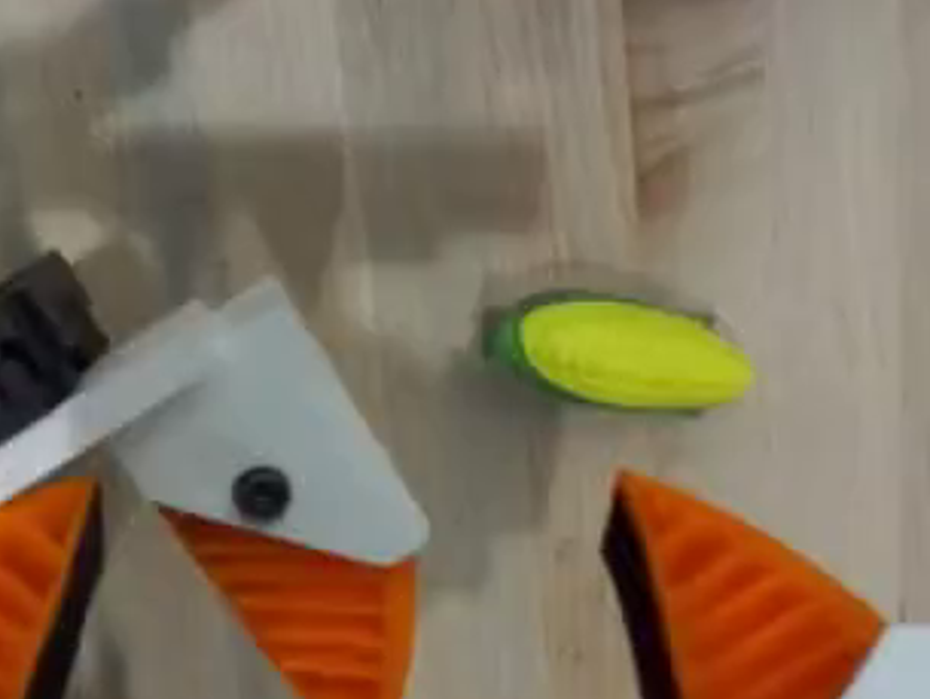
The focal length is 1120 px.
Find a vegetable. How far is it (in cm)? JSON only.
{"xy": [626, 352], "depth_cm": 35.6}
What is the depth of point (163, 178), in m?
0.36
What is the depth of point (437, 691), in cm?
41.2
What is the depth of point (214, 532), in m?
0.21
